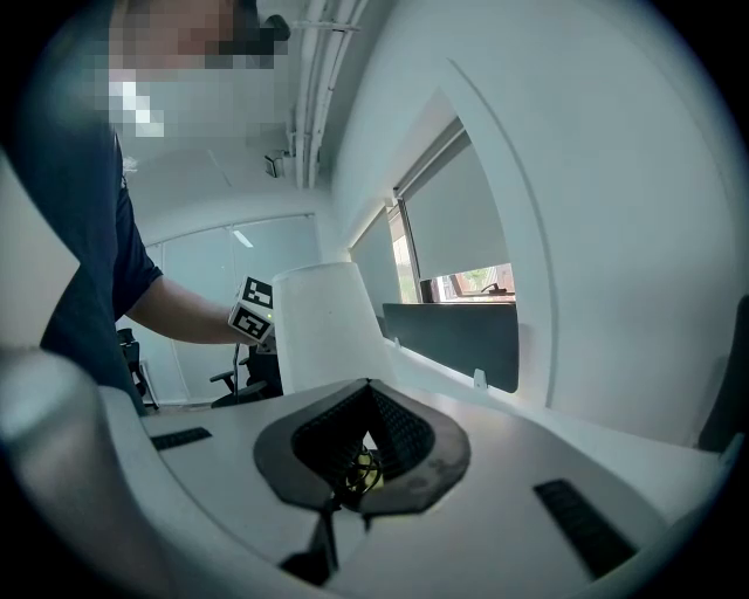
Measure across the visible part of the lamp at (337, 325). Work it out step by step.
Physical size ≈ 11.4 cm
Opposite edges: (276, 333), (378, 321)
Size in pixels = √((378 - 276)² + (333 - 321)²) = 103 px
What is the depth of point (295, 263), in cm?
242.7
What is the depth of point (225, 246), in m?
2.035
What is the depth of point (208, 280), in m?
1.956
